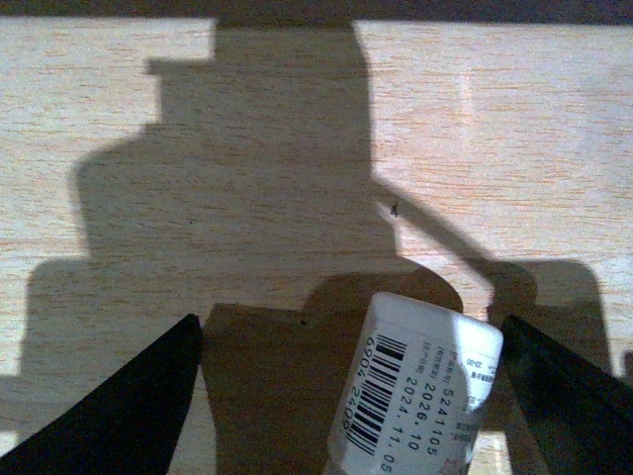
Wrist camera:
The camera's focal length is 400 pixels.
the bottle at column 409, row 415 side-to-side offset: 0.4 inches right
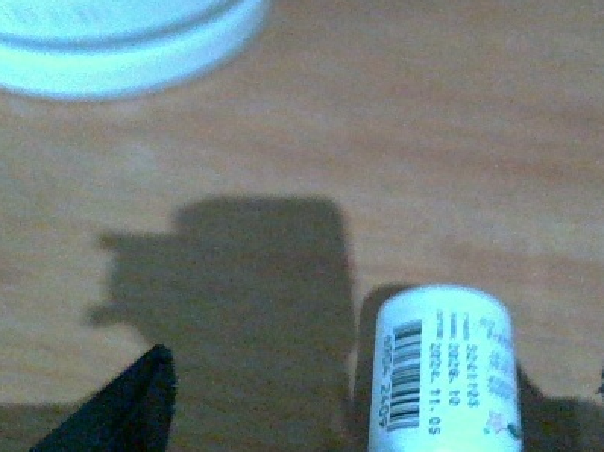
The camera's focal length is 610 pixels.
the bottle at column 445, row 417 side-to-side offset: 0.5 inches right
